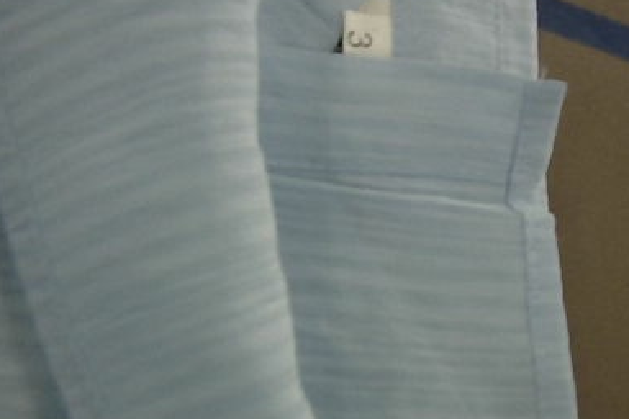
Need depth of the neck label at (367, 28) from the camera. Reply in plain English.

I'd estimate 17.6 centimeters.

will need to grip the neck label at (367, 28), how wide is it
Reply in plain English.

Best guess: 1.2 centimeters.

